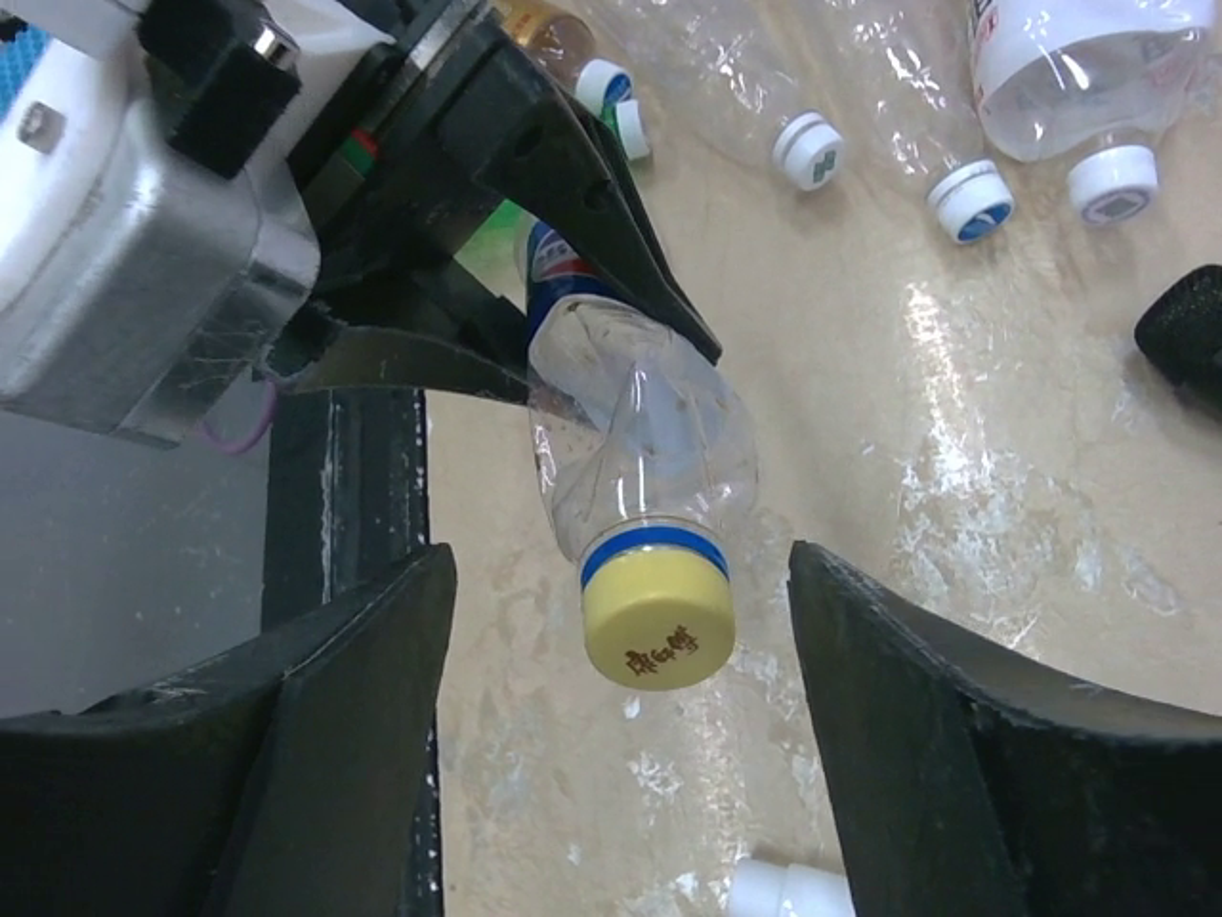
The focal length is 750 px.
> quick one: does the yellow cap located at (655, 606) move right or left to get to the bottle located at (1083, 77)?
right
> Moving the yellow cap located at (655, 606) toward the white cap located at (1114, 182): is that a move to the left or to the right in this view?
right
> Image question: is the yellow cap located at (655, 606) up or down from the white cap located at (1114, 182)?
down
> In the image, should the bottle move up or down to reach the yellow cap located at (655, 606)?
down
